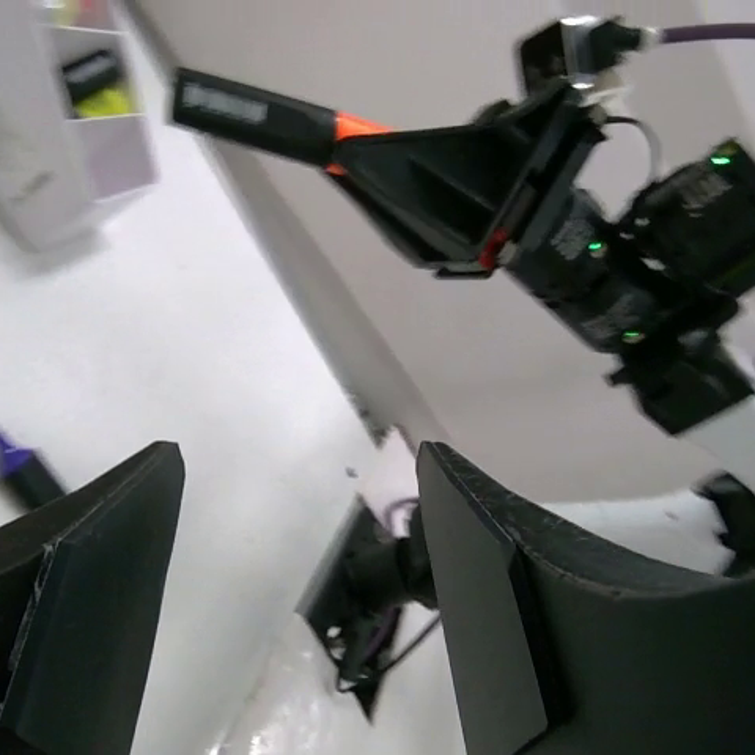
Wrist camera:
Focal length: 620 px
1. Please estimate how far the black highlighter barrel lies ahead of the gripper tips along its pointing axis. Tell me briefly.
Approximately 0.169 m.
2. Side of the black highlighter barrel with respect to the end effector: left or right? Tell me briefly.
The answer is left.
